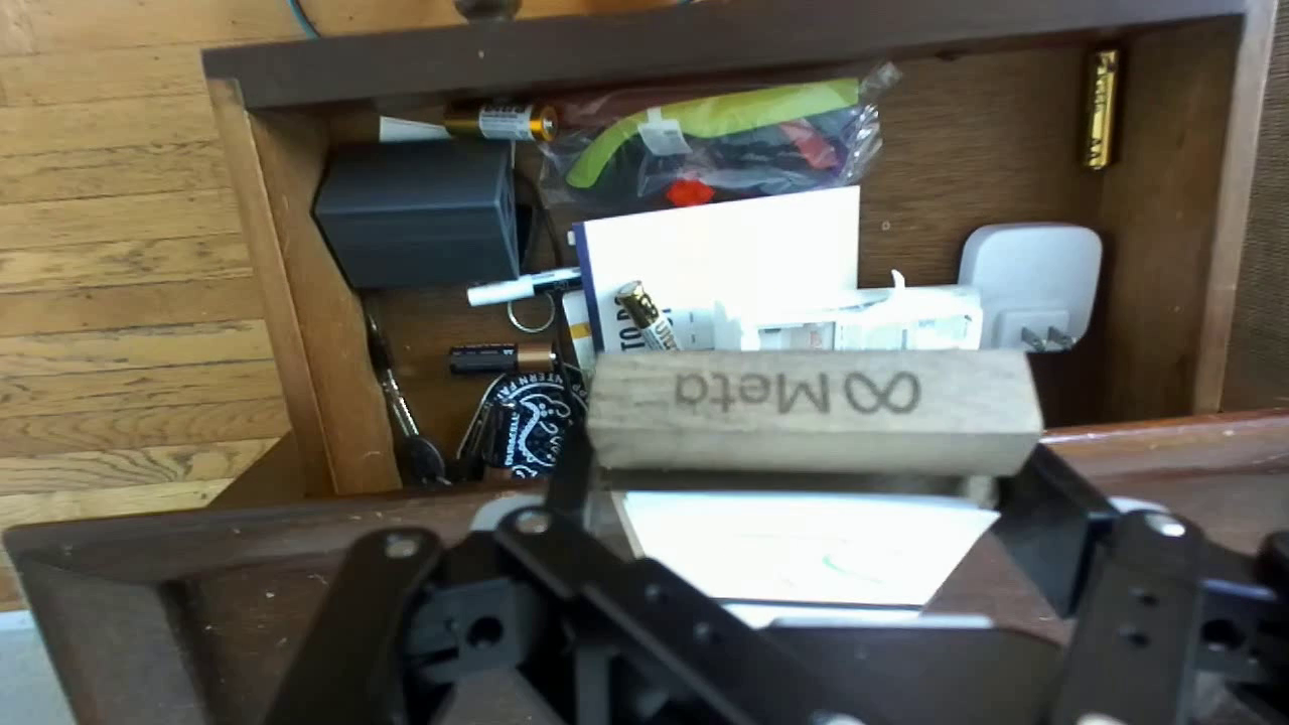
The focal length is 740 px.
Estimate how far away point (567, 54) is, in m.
0.256
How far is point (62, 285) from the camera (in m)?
0.889
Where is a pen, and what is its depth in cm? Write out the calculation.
Pixel: (552, 280)
Endpoints: (467, 298), (580, 275)
Span in the image = sqrt((580 - 467)^2 + (298 - 275)^2) = 115 px
Real span: about 5.2 cm
Depth = focal length * real span / span in the image = 740 * 5.2 / 115 = 33.5 cm
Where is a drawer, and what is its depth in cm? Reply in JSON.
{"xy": [978, 167], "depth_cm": 33.9}
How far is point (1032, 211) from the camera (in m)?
0.346
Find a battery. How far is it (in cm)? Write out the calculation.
Pixel: (498, 122)
Endpoints: (443, 121), (557, 123)
Span in the image = sqrt((557 - 443)^2 + (123 - 121)^2) = 114 px
Real span: about 5.0 cm
Depth = focal length * real span / span in the image = 740 * 5.0 / 114 = 32.5 cm
